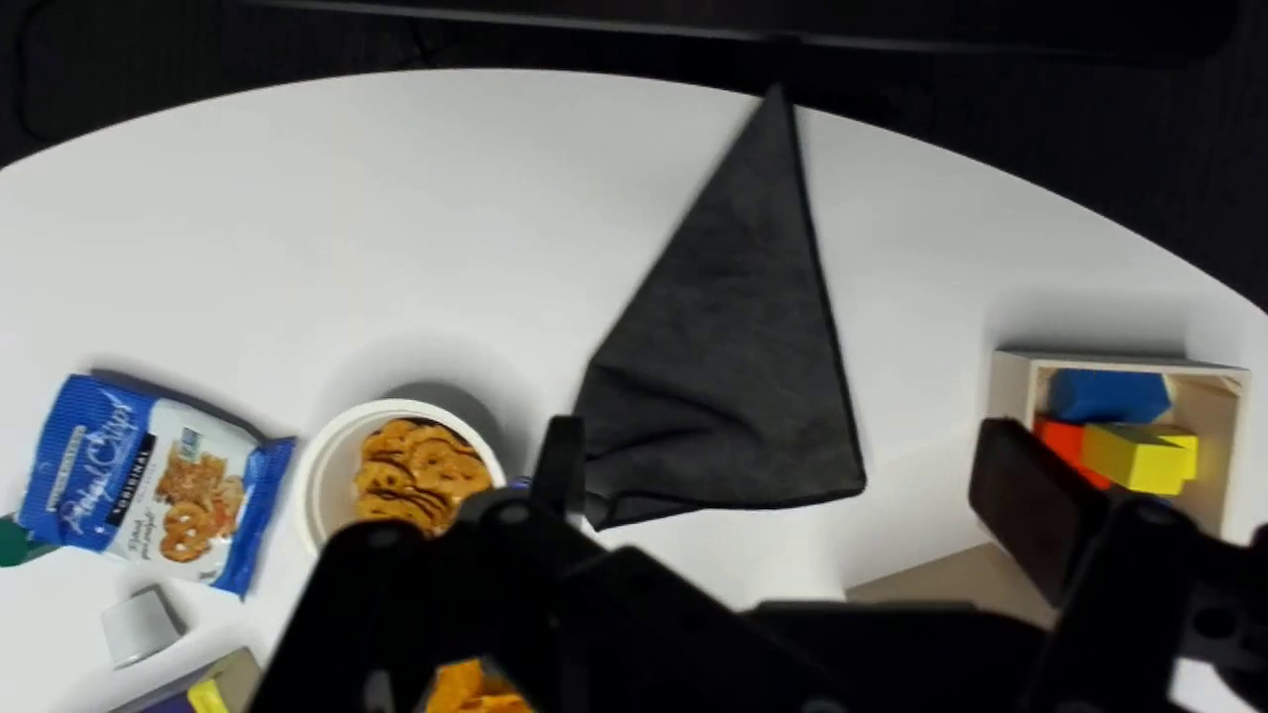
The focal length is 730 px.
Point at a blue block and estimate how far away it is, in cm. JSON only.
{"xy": [1094, 397], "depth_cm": 47.7}
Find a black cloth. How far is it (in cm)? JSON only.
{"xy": [715, 412], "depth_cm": 52.8}
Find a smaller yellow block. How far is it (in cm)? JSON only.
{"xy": [1142, 461], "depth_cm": 45.2}
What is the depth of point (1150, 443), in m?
0.46
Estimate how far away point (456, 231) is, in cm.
54.3
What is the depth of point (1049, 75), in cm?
120.7
